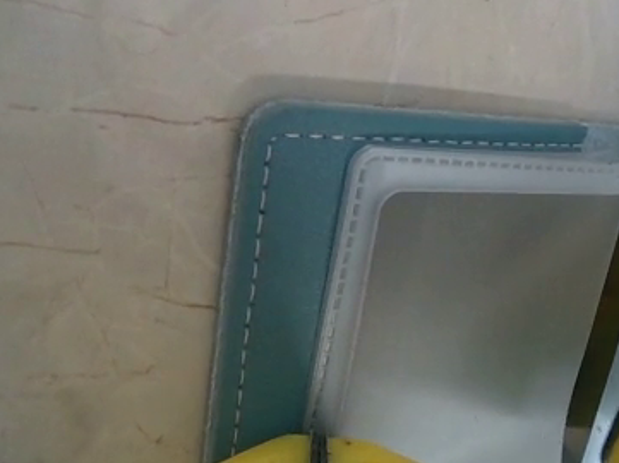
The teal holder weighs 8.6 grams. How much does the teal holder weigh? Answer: The teal holder weighs 8.6 grams.
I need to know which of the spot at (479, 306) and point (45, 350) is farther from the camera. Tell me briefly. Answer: The spot at (479, 306) is the more distant one.
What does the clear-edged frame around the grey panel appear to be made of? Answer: Translucent plastic
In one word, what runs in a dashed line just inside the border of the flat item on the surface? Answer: Stitching
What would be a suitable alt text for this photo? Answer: A teal holder with a clear plastic-framed window lies on a beige, marble-like surface, with yellow gripper parts at the bottom edge.
